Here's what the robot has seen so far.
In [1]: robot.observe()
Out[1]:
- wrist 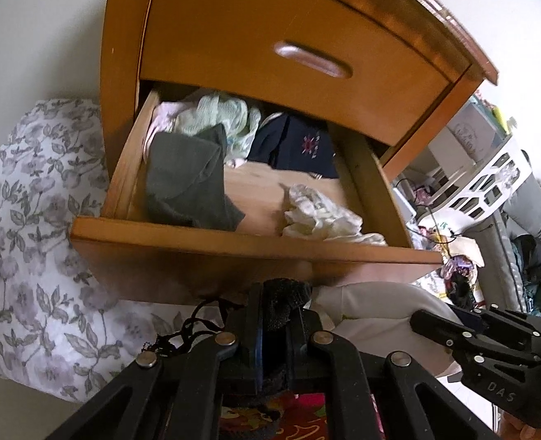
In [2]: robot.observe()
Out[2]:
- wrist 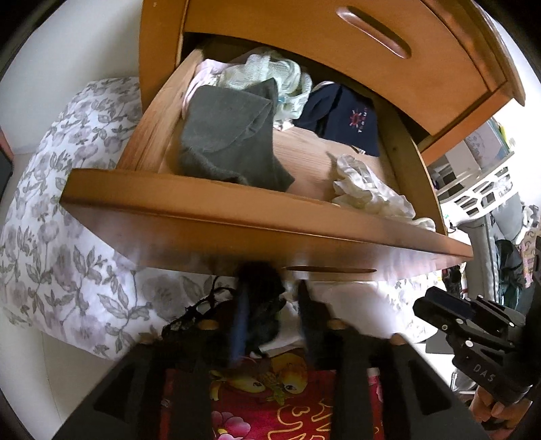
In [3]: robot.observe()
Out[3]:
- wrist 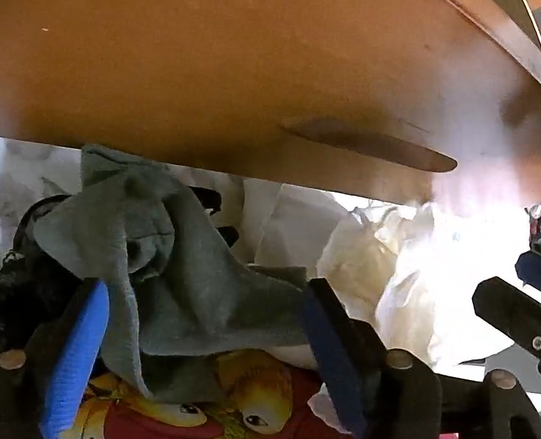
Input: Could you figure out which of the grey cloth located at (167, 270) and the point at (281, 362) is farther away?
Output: The point at (281, 362), by depth.
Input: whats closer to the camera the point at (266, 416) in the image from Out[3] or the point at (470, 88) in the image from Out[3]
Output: The point at (470, 88) in the image from Out[3], by the look of it.
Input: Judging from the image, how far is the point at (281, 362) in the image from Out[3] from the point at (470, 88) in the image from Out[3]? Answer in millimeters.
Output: 209 millimetres
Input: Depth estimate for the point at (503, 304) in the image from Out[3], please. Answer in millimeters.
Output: Maybe 138 millimetres.
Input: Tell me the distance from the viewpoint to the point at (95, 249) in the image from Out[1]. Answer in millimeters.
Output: Roughly 135 millimetres from the viewpoint.
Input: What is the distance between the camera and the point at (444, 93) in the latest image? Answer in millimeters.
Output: 106 millimetres from the camera.
